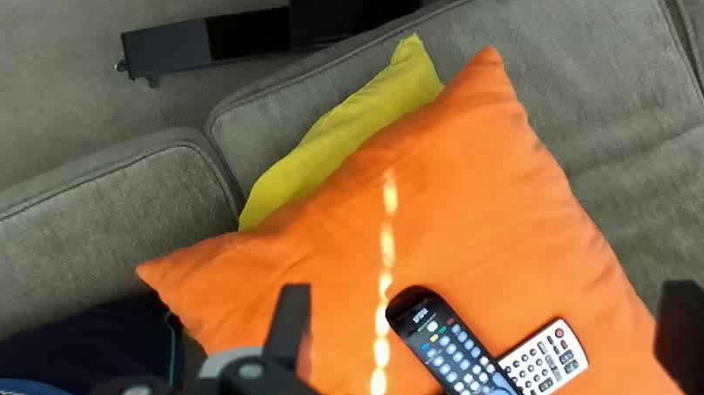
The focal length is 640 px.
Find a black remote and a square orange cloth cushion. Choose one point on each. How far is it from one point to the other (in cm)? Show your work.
Black remote: at (423, 320), depth: about 50.3 cm
Square orange cloth cushion: at (446, 212), depth: about 53.3 cm
Offset in the image plane: about 8.8 cm
Depth offset = 53.3 - 50.3 = 3.0 cm
Distance = sqrt(offset in the image plane^2 + depth offset^2) = sqrt(8.8^2 + 3.0^2) = 9.3 cm
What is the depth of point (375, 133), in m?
0.578
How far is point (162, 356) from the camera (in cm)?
66.7
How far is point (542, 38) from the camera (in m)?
0.724
